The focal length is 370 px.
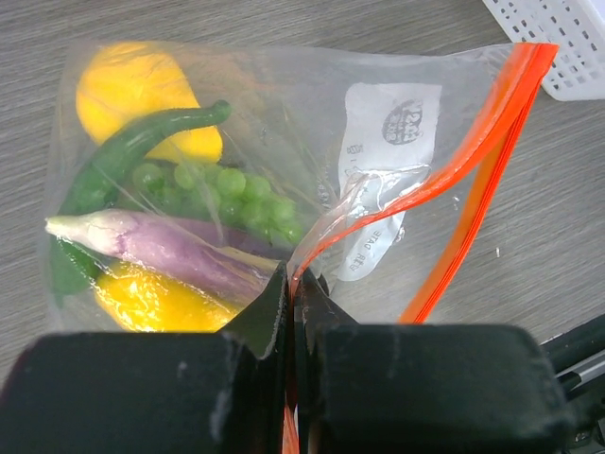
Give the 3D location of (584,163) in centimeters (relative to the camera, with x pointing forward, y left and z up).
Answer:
(35.1, -26.9, 6.3)

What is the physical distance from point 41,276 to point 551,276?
42.6cm

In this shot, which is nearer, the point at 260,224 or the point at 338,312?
the point at 338,312

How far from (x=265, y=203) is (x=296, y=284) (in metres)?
0.152

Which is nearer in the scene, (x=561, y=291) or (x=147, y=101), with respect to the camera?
(x=147, y=101)

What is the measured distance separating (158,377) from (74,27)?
32.7 cm

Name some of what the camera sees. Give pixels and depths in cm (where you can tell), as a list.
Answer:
- purple eggplant [162,241]
- clear zip-top bag [378,161]
- green long vegetable [143,142]: 25.4 cm

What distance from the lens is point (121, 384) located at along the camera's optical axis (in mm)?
31

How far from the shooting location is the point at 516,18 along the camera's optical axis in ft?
1.015

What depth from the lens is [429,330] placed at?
35mm

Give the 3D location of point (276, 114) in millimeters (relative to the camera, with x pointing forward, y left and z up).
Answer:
(294, 21, 90)

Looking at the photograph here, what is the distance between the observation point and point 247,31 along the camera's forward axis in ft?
0.962

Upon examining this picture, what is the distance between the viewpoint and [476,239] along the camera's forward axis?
328mm

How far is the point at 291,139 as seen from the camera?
0.960 feet

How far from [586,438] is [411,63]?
14.70 inches

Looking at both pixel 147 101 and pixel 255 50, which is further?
pixel 255 50

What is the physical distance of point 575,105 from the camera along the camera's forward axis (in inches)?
13.77

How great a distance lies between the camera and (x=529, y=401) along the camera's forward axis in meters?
0.030
